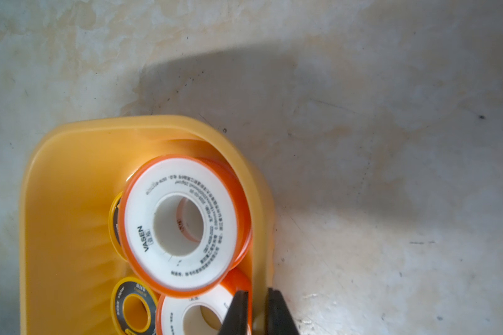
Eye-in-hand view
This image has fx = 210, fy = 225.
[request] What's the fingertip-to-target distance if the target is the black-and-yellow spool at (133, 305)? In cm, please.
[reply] 13.3 centimeters
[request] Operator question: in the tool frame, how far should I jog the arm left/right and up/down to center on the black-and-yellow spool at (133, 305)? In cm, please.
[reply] 9.7 centimeters left, 7.5 centimeters down
